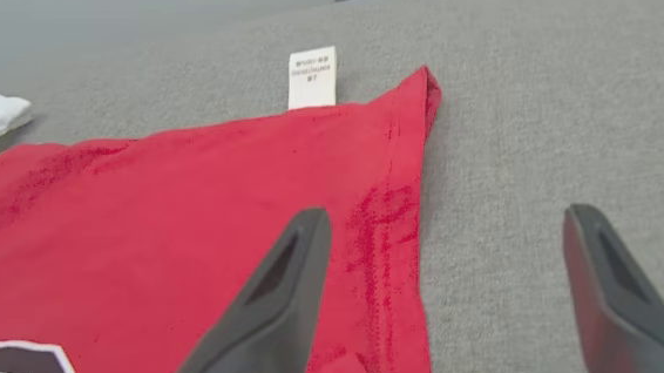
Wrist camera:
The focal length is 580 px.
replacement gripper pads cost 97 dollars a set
Question: Which would the camera see as farther away: the point at x=547, y=56 or the point at x=420, y=230?
Answer: The point at x=547, y=56

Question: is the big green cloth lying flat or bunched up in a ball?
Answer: the big cloth is actually red, and it's lying mostly flat.

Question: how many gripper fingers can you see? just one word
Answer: two

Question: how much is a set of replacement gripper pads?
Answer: 97 dollars

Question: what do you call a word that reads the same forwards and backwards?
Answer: it's called a palindrome.

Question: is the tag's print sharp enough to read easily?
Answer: no, it's too blurry

Question: Is the garment @ x=97, y=231 further away from the camera than the point at x=459, y=219?
Answer: Yes

Question: Estimate how far from the lens the point at x=131, y=129 is.
Answer: 352 mm

Question: Estimate how far the garment @ x=97, y=231 lies from the point at x=420, y=230 in the physical scene.
Answer: 155 mm

